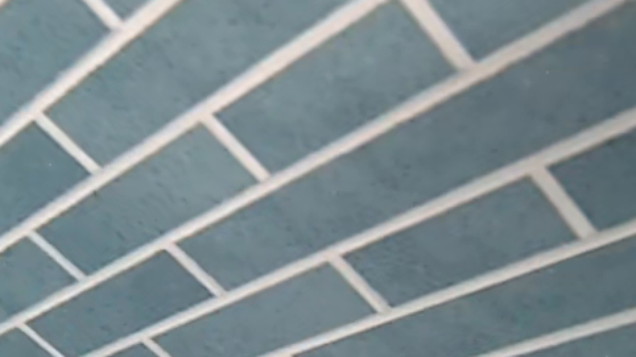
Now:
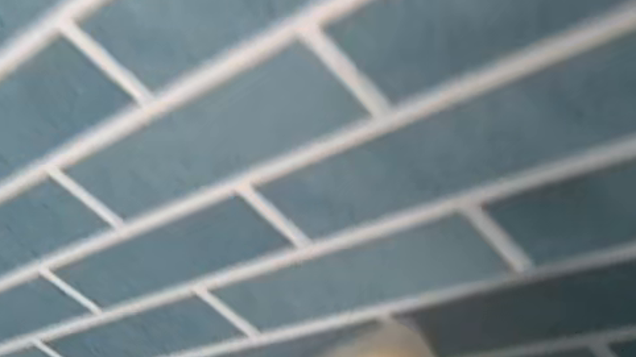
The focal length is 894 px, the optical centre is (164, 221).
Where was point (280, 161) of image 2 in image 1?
[314, 340]
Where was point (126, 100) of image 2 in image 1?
[204, 294]
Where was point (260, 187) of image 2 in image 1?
out of view
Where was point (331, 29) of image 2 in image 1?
[348, 257]
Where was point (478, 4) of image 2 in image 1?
[440, 248]
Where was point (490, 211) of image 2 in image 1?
out of view
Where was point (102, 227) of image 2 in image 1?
out of view
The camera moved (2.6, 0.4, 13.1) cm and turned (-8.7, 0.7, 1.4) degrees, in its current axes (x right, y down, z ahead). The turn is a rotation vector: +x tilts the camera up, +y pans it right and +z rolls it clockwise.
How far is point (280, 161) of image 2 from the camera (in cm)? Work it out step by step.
In image 1: (314, 340)
Lens distortion: small, but non-square pixels can throw off triangulation
Depth by eye: about 29.6 cm
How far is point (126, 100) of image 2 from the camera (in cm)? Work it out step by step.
In image 1: (204, 294)
Lens distortion: small, but non-square pixels can throw off triangulation
Depth by eye: about 29.4 cm
